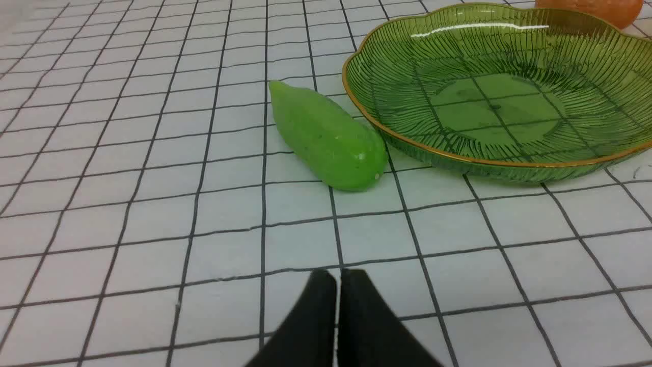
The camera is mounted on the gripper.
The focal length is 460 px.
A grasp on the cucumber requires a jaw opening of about 4.8 cm.
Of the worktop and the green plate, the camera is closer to the worktop.
